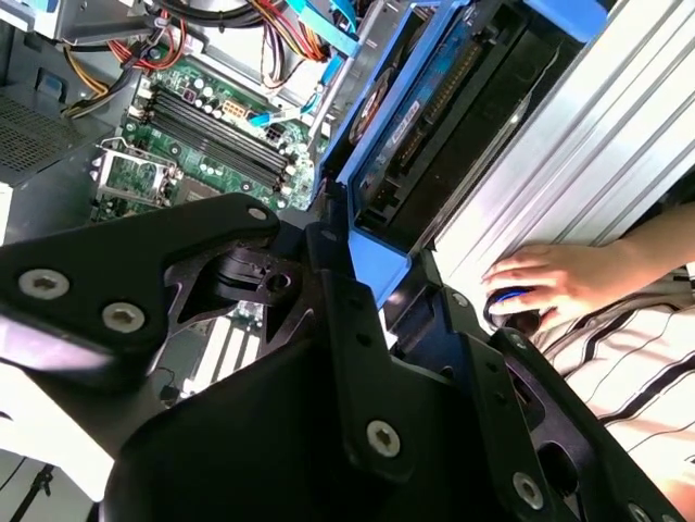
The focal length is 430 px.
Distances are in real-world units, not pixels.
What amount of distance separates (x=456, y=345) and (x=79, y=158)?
0.378 metres

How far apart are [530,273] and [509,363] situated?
380 millimetres

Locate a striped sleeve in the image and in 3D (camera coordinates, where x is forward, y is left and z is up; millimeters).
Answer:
(642,359), at (572, -399, -135)

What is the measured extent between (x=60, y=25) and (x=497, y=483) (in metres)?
0.296

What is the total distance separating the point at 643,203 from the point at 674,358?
22.7cm

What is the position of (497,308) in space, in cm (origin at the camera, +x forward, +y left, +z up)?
(47.9, -17.0, -5.5)

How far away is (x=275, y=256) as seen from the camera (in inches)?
4.14

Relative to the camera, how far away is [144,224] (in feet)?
0.282

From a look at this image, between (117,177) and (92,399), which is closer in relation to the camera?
(92,399)

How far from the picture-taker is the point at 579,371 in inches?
25.61

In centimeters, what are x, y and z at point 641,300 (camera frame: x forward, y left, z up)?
(57.6, -40.0, -5.7)

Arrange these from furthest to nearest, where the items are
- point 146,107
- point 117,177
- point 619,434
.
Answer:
point 619,434
point 117,177
point 146,107

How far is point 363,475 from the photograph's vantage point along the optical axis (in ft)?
0.196

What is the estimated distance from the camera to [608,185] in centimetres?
44.5

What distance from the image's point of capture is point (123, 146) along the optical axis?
40.1 centimetres

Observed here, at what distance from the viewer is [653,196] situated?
1.475 feet

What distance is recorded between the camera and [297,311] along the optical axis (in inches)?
3.94
